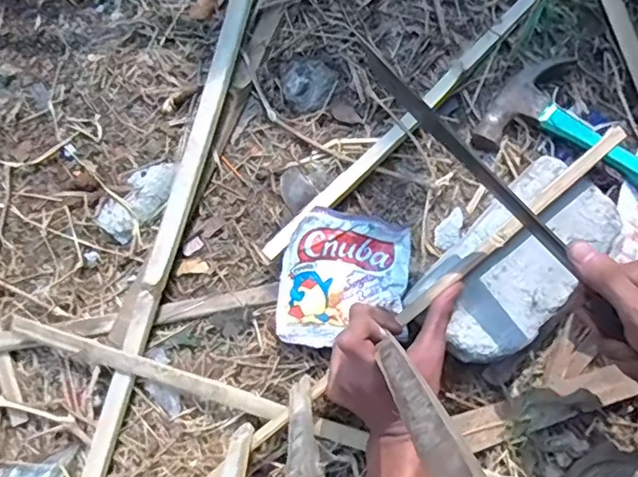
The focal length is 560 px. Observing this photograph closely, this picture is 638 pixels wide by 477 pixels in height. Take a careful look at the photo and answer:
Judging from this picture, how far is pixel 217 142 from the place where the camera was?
56.8 cm

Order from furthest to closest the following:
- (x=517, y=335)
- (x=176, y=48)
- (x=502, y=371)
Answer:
1. (x=176, y=48)
2. (x=502, y=371)
3. (x=517, y=335)

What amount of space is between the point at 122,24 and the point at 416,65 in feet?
1.045

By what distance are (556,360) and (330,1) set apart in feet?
1.431

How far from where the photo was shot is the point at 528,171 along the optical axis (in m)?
0.505

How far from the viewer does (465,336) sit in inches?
18.90

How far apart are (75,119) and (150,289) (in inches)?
8.17

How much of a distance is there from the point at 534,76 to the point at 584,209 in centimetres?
16.6

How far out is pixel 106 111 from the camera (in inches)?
22.91

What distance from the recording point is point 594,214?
49.0 cm

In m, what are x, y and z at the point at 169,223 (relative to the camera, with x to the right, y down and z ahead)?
(-0.144, -0.014, 0.534)

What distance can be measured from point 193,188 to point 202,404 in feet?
0.677

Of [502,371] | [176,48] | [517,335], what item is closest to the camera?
[517,335]

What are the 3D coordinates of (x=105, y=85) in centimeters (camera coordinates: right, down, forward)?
(-22.4, -16.1, 58.7)

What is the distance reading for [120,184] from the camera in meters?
0.566

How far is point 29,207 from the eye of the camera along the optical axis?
1.826 feet

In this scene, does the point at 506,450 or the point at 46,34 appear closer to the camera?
the point at 506,450

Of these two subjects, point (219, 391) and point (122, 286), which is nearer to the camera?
point (219, 391)

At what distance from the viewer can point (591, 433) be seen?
1.709 ft

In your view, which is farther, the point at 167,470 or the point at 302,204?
the point at 302,204

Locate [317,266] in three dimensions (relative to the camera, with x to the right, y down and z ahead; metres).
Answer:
(-0.002, 0.027, 0.531)

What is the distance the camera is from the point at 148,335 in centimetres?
52.3

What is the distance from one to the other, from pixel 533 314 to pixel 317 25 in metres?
0.370
